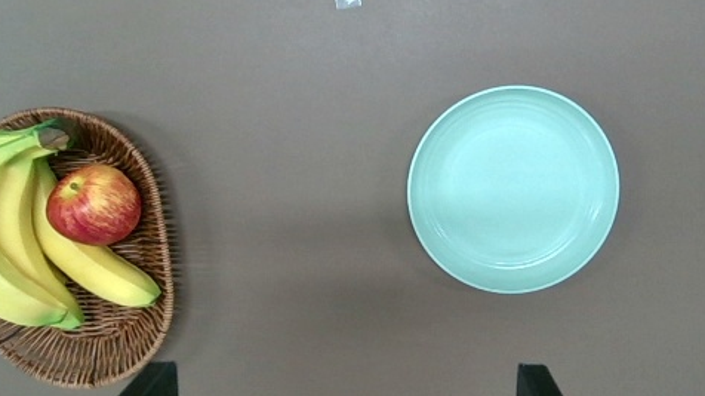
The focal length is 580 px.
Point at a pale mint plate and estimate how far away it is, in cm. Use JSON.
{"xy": [514, 186], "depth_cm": 55.6}
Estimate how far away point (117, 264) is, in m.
0.547
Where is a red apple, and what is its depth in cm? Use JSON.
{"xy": [92, 203], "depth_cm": 50.9}
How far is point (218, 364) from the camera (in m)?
0.594
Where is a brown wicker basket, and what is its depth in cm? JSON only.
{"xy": [116, 341], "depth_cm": 57.7}
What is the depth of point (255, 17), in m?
0.550
